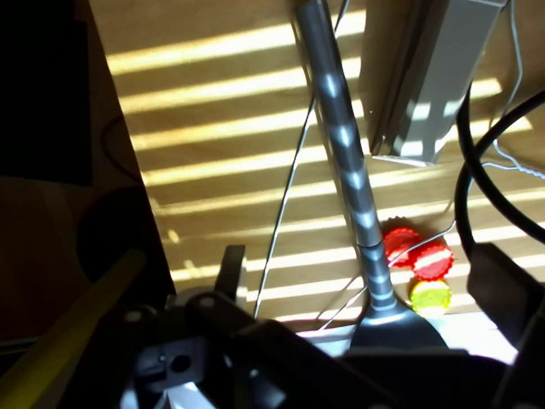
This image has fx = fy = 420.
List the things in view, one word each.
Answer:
Spatula, caps, wires, cable, table, gripper
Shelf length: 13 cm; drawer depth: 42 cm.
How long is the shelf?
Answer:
The shelf is 13 cm long.
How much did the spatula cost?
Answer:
Can't tell from the photo.
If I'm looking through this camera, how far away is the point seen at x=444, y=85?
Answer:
About 9.0 inches.
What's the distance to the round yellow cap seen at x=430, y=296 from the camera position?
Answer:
About 12.3 inches.
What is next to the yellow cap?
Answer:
A red cap is right next to the yellow cap.
